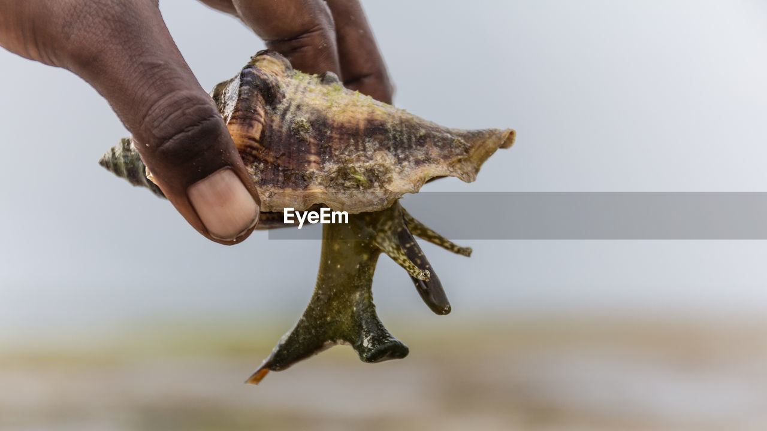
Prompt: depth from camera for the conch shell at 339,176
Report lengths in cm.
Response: Close to 16.7 centimeters.

